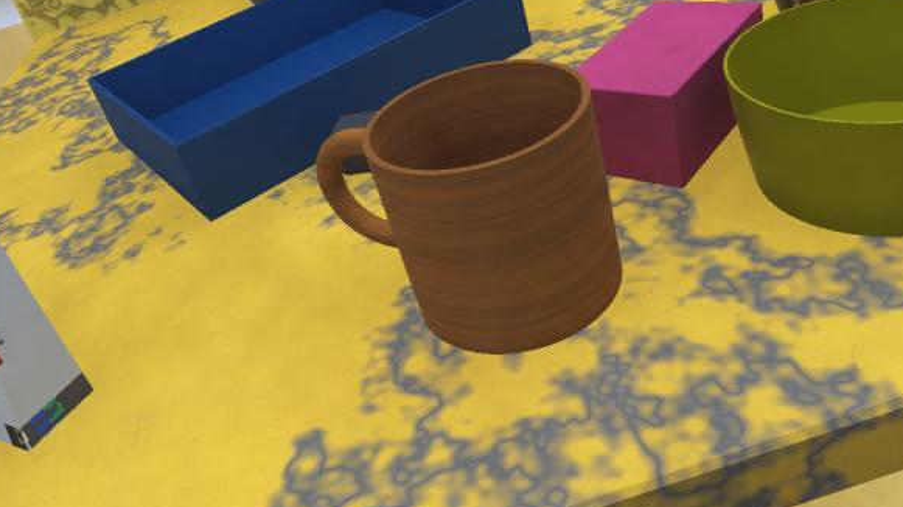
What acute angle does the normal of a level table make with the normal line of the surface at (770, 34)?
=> Roughly 84°.
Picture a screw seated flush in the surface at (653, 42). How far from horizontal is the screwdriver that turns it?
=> Roughly 90°.
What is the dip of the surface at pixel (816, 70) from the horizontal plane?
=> Roughly 79°.
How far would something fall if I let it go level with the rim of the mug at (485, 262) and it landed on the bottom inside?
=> Roughly 6.9 centimeters.
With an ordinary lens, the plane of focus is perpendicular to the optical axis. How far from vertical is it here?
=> Roughly 34°.
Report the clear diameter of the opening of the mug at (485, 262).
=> Roughly 7.3 centimeters.
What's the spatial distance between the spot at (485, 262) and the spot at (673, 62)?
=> Roughly 13.4 centimeters.
